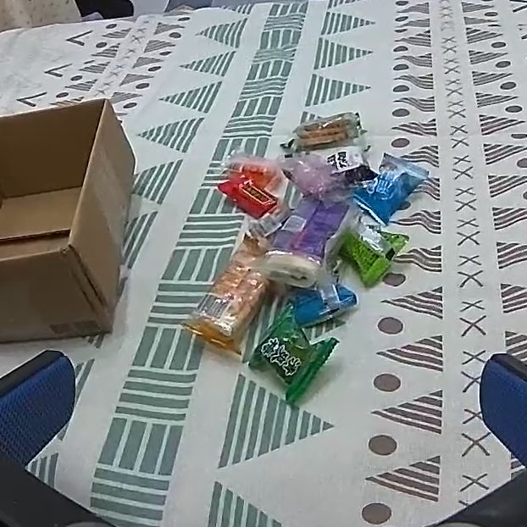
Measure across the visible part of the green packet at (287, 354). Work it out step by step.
Real size: about 4.2 cm
Edge pixels: (264, 339), (317, 374)
Apparent size = sqrt((317 - 264)^2 + (374 - 339)^2) = 64 px
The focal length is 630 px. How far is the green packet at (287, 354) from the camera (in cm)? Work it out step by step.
Distance = focal length * real size / apparent size = 630 * 4.2 / 64 = 41.3 cm
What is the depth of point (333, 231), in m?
0.47
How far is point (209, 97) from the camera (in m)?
0.72
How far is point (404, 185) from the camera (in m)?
0.53
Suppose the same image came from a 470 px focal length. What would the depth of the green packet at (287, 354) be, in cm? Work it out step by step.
Distance = focal length * real size / apparent size = 470 * 4.2 / 64 = 30.8 cm
